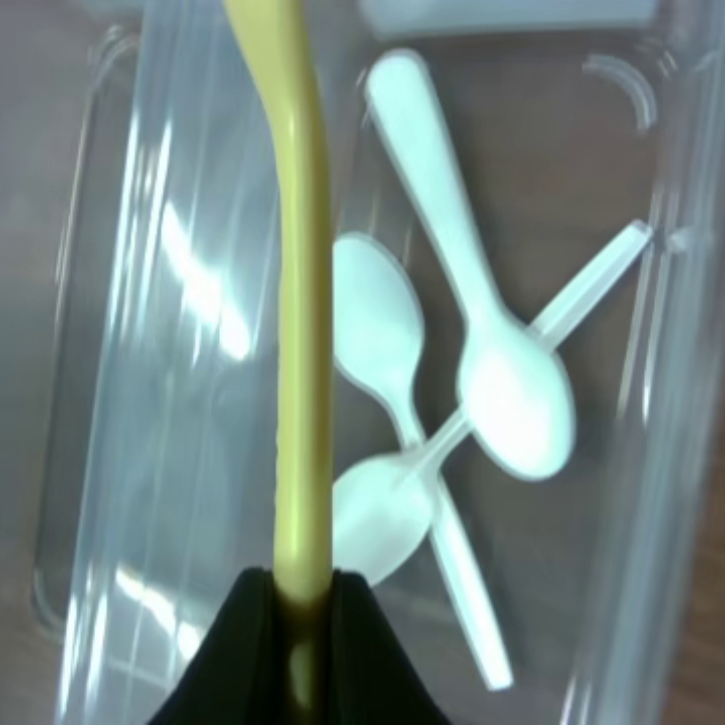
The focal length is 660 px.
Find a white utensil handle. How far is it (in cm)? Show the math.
Location: (399, 83)
Endpoints: (389, 54), (472, 321)
Size in the image = sqrt((472 - 389)^2 + (321 - 54)^2) = 280 px
Real size: about 10.3 cm
Distance from the camera = focal length * real size / size in the image = 660 * 10.3 / 280 = 24.3 cm
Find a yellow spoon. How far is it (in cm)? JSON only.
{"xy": [305, 224], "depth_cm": 9.4}
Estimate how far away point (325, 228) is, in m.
0.095
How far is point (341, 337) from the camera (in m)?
0.245
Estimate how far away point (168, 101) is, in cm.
28.9
